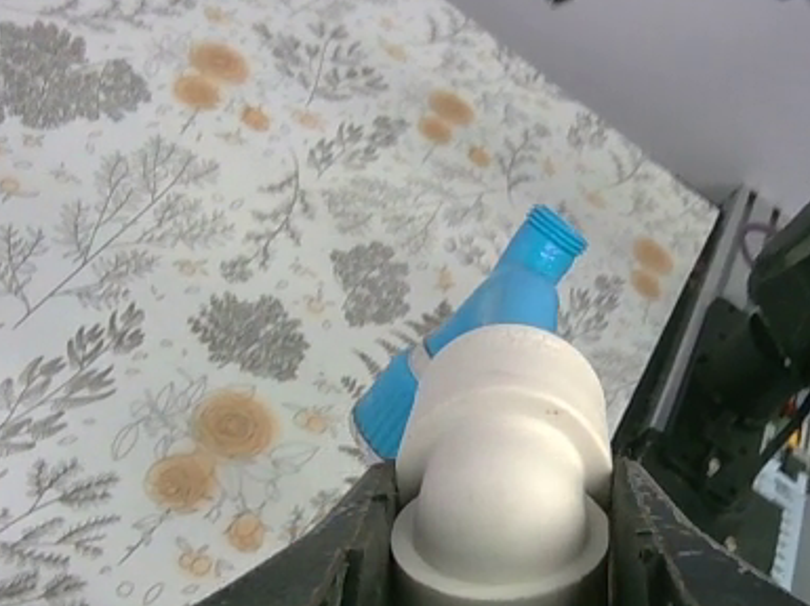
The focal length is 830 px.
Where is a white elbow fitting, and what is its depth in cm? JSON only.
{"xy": [499, 539], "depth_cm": 11.4}
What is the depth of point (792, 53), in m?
0.736
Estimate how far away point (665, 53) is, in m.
0.770
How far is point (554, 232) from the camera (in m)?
0.225
